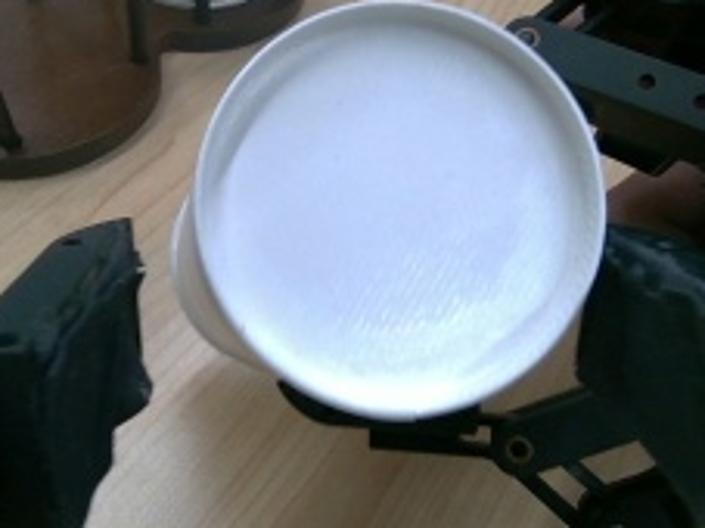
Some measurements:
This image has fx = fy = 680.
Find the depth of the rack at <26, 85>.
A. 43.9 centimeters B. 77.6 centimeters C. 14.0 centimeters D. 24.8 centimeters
D. 24.8 centimeters

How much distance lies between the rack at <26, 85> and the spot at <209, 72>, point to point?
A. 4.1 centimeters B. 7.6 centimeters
B. 7.6 centimeters

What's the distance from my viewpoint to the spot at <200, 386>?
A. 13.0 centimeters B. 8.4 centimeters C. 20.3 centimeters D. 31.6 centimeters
C. 20.3 centimeters

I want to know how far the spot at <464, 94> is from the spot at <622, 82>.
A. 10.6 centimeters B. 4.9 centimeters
B. 4.9 centimeters

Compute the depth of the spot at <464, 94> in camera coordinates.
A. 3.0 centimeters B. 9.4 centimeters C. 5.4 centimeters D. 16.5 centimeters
B. 9.4 centimeters

